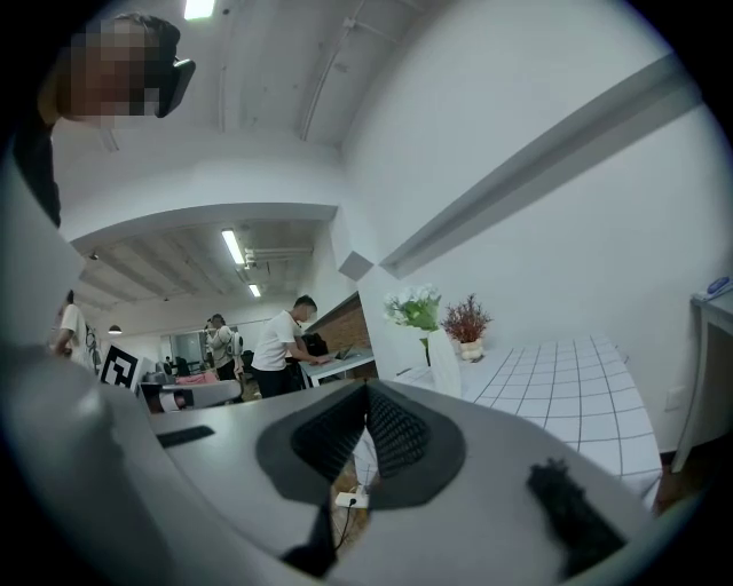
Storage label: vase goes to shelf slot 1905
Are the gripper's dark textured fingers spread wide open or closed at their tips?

Closed at the tips

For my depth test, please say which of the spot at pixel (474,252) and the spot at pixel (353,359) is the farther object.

spot at pixel (353,359)

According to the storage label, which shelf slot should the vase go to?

Slot 1905

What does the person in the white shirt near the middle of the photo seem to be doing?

Working at a table

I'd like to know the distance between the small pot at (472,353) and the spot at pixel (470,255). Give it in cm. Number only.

48.1

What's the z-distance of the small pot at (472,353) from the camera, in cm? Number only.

64.0

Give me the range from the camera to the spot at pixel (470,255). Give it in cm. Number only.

80.6

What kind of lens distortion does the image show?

Wide-angle fisheye distortion

